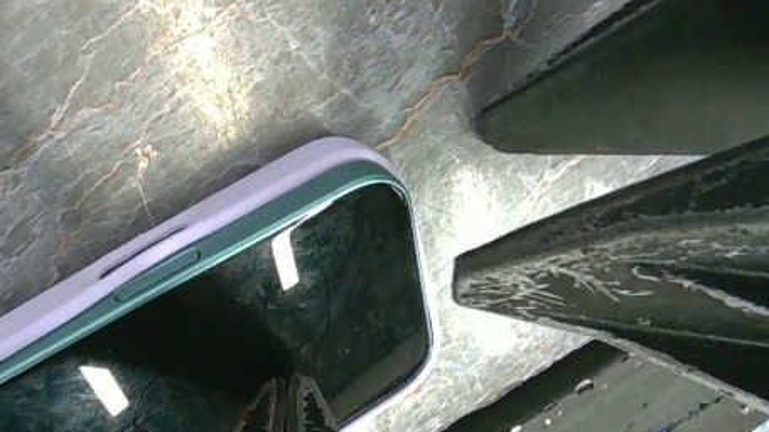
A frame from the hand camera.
I need to center on the phone. Shift left or right? Format: JSON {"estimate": "left"}
